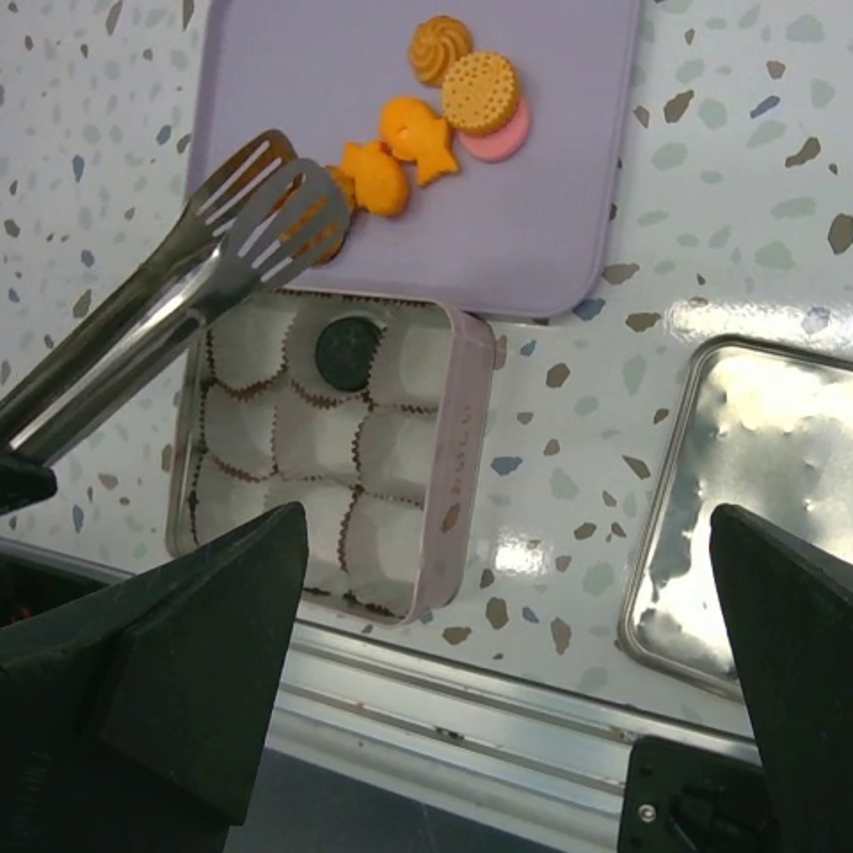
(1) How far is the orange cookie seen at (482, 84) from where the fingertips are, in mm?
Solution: About 335 millimeters straight-line.
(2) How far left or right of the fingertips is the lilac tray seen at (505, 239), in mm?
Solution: Best guess: 4 millimeters to the left.
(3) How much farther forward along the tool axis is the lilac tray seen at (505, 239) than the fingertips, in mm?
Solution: Close to 274 millimeters.
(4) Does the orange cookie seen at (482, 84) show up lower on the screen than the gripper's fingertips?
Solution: No.
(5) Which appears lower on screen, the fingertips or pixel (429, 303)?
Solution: The fingertips are lower in the 2D image.
